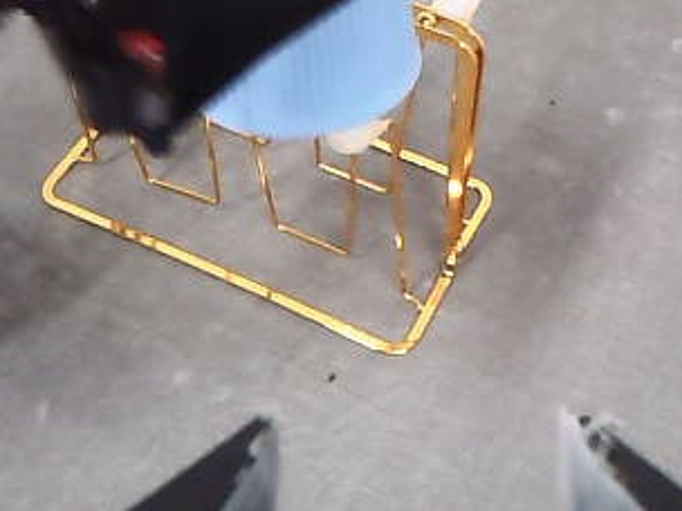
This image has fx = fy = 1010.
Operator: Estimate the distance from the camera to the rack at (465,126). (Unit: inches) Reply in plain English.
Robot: I'd say 17.6 in.
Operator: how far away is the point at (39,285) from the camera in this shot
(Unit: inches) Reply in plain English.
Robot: The camera is 21.3 in from the point at (39,285).
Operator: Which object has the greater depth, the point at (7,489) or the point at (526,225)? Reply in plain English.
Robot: It's the point at (526,225).
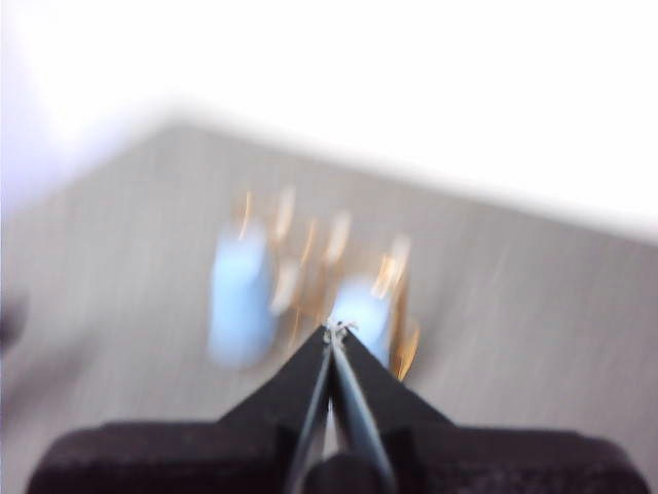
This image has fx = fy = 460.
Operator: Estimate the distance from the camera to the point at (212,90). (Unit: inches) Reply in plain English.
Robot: I'd say 41.7 in.
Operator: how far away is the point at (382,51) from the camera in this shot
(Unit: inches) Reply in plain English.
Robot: The camera is 31.4 in from the point at (382,51).
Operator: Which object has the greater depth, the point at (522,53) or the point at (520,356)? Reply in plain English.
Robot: It's the point at (522,53).
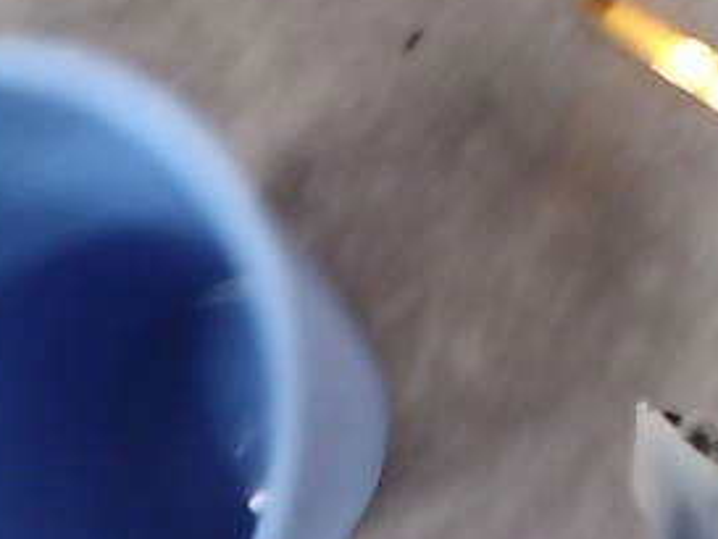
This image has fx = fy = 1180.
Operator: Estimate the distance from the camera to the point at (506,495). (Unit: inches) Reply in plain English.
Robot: I'd say 8.5 in.
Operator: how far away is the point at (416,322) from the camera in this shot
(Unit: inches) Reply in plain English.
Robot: The camera is 8.8 in from the point at (416,322).
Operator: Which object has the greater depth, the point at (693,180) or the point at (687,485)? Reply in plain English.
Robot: It's the point at (693,180).
